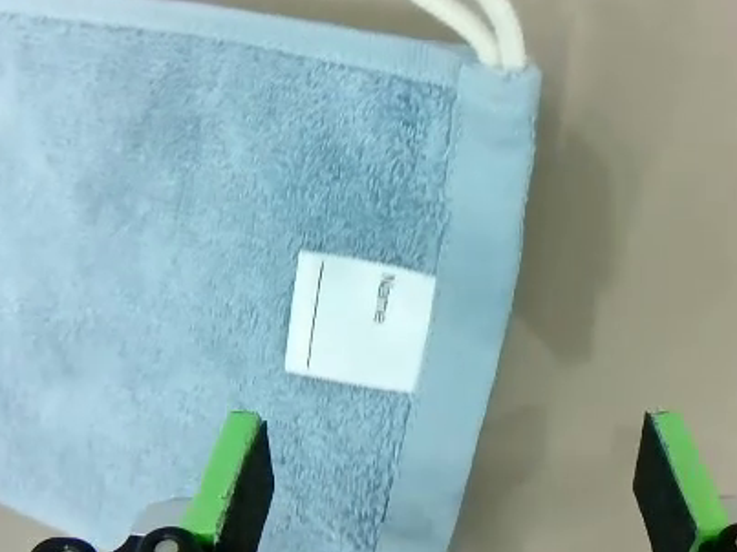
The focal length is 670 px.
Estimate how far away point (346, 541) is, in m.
0.185
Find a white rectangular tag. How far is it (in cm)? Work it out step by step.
Location: (363, 322)
Edges: (291, 311), (426, 333)
Size in pixels = √((426 − 291)² + (333 − 311)²) = 137 px
Actual size ≈ 3.5 cm
Distance from the camera = focal length × actual size ÷ size in pixels = 670 × 3.5 ÷ 137 = 17.1 cm
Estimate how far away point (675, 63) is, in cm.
14.5
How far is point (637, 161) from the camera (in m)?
0.152
